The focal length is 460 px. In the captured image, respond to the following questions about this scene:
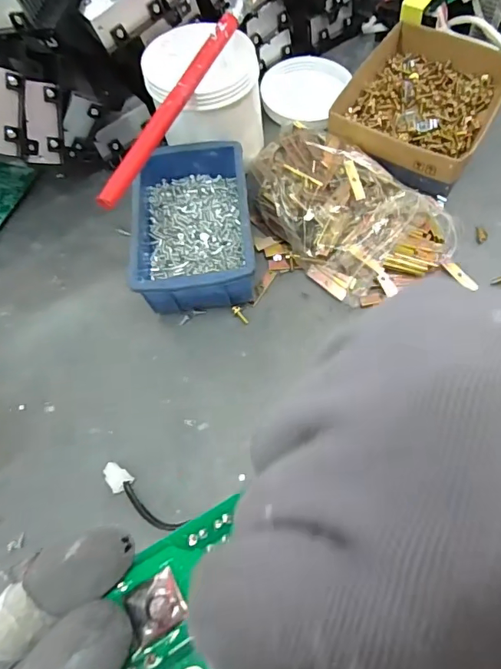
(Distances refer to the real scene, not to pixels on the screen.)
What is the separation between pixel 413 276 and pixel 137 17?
31.7 centimetres

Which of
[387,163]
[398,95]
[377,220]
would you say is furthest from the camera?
[398,95]

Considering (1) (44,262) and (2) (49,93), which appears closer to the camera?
(2) (49,93)

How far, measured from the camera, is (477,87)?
45.8 cm

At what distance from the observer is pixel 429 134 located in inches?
17.03

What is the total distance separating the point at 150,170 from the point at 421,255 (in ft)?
0.80

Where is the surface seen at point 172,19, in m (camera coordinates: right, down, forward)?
(-0.065, -0.274, 0.411)

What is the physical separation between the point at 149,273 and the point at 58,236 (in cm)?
12.4

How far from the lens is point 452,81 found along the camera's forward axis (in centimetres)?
46.8

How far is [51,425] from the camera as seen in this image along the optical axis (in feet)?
1.22

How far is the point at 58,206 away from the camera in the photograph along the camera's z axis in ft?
1.52

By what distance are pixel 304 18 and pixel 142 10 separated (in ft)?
0.62

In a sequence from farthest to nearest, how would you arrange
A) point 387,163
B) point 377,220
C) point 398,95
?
point 398,95
point 387,163
point 377,220

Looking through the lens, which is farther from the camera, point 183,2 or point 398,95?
point 398,95

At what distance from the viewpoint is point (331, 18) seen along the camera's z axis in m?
0.49

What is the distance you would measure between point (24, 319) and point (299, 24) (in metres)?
0.41

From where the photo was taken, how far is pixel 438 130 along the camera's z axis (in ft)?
1.43

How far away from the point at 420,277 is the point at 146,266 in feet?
0.75

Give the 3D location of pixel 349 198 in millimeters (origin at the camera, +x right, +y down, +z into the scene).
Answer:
(89, -119, 396)

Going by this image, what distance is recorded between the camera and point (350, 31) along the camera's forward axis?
531 millimetres

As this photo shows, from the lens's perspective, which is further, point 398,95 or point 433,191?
point 398,95

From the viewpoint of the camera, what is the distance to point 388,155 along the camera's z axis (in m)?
0.42

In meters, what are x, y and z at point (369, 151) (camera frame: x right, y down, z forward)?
(0.114, -0.170, 0.421)
